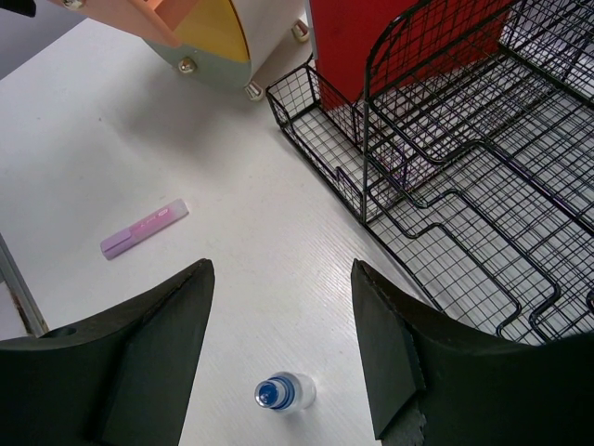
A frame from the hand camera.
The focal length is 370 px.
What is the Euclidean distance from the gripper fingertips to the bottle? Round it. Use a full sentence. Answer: Distance from the claw tips to the bottle is estimated at 0.15 meters.
